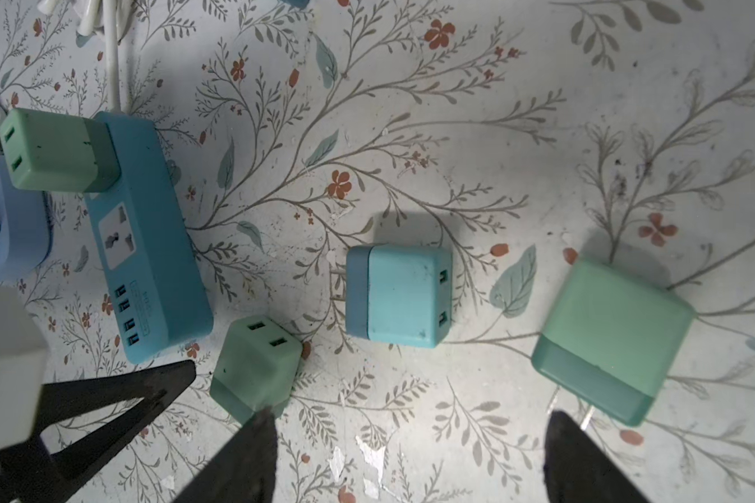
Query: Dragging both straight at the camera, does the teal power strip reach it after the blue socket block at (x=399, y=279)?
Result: Yes.
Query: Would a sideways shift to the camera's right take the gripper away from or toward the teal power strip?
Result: Away from.
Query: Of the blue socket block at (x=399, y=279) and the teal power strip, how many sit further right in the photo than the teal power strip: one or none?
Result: One.
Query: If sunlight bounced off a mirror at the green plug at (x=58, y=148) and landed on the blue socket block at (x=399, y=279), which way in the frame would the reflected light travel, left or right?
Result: Right.
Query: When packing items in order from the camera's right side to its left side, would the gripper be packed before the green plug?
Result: Yes.
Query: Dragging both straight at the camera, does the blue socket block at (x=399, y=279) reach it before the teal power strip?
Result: Yes.
